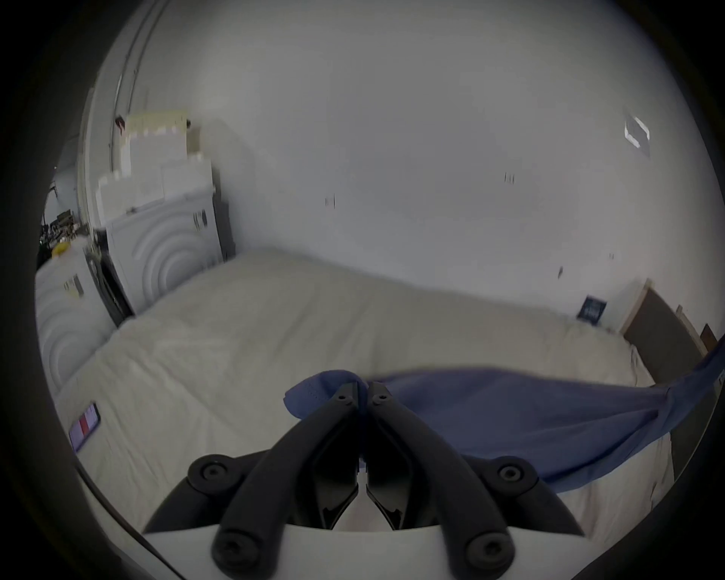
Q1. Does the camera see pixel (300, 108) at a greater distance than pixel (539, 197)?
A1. yes

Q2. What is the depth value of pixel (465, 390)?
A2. 38.1 centimetres

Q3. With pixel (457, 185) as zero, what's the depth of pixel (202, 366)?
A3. -24.4 centimetres

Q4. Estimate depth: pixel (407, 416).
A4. 7.5 centimetres

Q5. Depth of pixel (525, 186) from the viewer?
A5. 53.2 centimetres

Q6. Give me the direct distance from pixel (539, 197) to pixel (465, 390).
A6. 68.2 centimetres

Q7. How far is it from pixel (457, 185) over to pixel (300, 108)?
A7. 67.1 centimetres

